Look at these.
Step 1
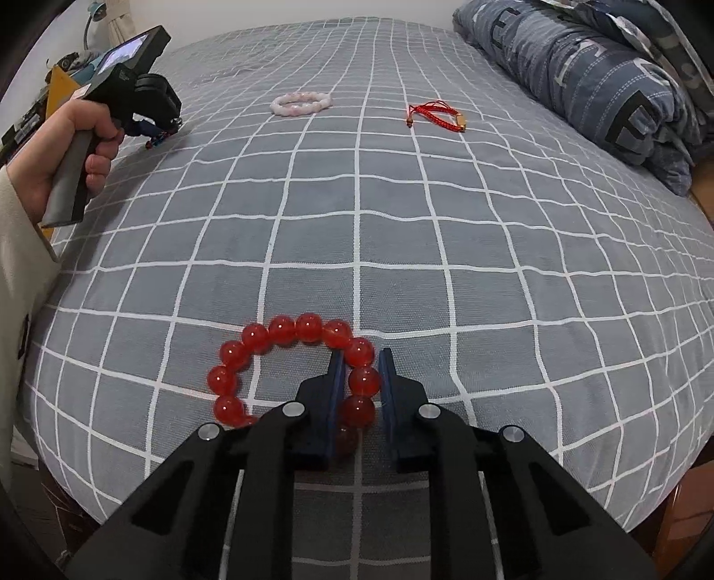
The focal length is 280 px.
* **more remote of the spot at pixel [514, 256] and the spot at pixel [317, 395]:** The spot at pixel [514, 256]
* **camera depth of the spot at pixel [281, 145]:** 203 millimeters
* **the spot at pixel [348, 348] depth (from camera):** 117 millimeters
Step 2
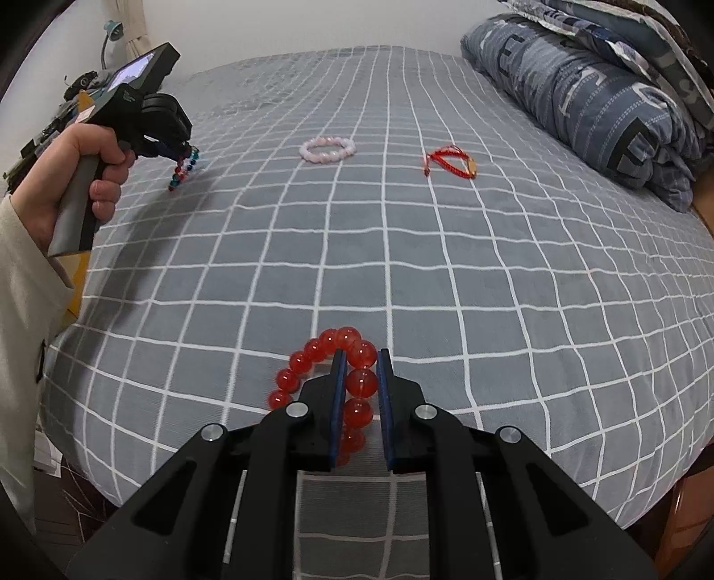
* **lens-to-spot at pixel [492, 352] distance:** 164 millimeters
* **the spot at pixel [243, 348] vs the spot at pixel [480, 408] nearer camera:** The spot at pixel [480, 408]
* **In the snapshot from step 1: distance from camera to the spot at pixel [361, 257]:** 148 millimeters
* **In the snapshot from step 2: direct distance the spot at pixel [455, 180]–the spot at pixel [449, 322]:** 179 millimeters
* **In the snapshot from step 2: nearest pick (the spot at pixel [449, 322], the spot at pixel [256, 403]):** The spot at pixel [256, 403]
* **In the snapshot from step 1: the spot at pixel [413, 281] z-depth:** 141 millimeters
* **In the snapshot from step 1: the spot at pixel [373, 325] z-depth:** 128 millimeters
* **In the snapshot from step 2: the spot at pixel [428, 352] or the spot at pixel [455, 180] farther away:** The spot at pixel [455, 180]
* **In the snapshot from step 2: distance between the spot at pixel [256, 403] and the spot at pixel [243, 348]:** 39 millimeters
